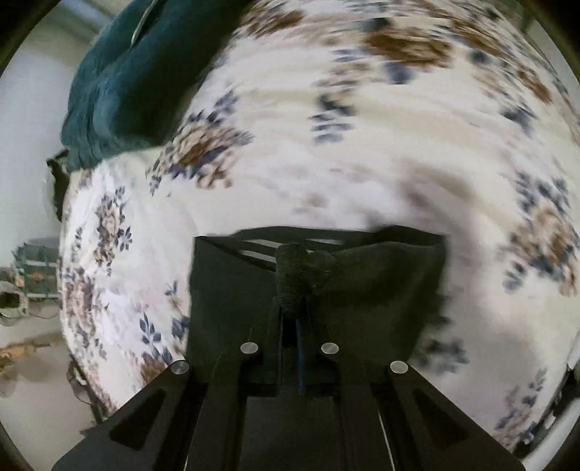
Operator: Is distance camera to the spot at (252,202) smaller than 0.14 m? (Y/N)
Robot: N
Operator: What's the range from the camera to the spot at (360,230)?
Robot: That's 27.2 cm.
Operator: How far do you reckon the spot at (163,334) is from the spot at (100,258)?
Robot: Around 35.1 cm, point to point.
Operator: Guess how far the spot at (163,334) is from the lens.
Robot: About 36.6 cm from the camera.
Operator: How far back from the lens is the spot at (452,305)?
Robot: 22.0 cm from the camera.
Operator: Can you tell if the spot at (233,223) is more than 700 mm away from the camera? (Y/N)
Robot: N
